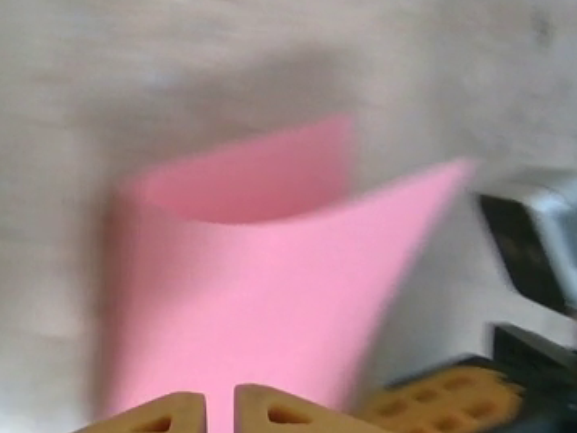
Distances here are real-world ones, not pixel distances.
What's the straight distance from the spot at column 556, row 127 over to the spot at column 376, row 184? 233 millimeters
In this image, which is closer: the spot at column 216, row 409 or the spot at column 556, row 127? the spot at column 216, row 409
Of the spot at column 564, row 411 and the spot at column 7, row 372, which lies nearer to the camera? the spot at column 7, row 372
